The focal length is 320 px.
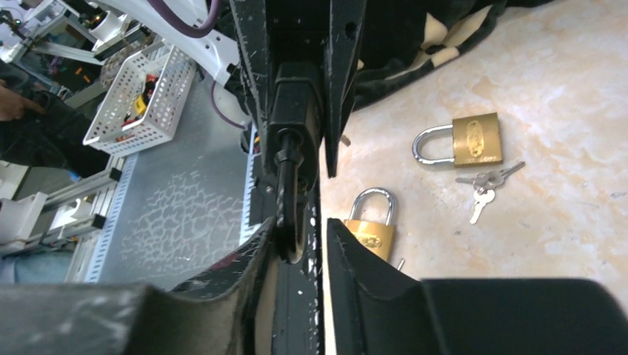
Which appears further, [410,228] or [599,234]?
[410,228]

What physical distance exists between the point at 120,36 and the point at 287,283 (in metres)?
1.202

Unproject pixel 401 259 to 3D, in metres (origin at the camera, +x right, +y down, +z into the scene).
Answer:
(0.100, 0.090, 0.364)

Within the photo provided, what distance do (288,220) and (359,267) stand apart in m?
0.046

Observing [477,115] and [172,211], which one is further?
[172,211]

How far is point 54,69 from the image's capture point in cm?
278.6

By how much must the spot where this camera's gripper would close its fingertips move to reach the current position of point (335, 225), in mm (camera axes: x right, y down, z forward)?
(12, -2, -20)

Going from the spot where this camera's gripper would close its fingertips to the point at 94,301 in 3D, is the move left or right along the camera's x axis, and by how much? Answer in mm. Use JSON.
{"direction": "left", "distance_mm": 19}

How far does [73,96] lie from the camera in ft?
9.701

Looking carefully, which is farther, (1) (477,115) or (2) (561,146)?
(1) (477,115)

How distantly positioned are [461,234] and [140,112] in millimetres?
784

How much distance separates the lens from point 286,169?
140 mm

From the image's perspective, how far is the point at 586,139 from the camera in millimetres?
331

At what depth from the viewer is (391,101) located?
0.478m

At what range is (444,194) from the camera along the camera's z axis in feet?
1.232

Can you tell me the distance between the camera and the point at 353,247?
0.105 meters

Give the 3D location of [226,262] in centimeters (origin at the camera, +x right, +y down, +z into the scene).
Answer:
(-2.5, 2.4, 9.1)

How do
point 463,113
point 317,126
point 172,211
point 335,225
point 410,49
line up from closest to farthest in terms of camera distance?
point 335,225 → point 317,126 → point 463,113 → point 410,49 → point 172,211

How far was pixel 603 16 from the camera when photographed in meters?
0.384

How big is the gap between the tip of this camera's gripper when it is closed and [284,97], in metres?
0.064

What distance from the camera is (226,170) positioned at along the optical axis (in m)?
0.578

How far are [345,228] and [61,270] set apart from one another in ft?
2.691

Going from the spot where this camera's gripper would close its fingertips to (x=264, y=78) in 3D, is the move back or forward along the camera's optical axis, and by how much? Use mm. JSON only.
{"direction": "forward", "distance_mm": 28}

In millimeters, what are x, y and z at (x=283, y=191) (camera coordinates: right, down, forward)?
(-13, 5, 133)

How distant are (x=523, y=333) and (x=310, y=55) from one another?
20.2 cm

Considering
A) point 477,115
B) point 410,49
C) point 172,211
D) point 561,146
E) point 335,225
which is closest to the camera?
point 335,225

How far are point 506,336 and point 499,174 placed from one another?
1.223 ft
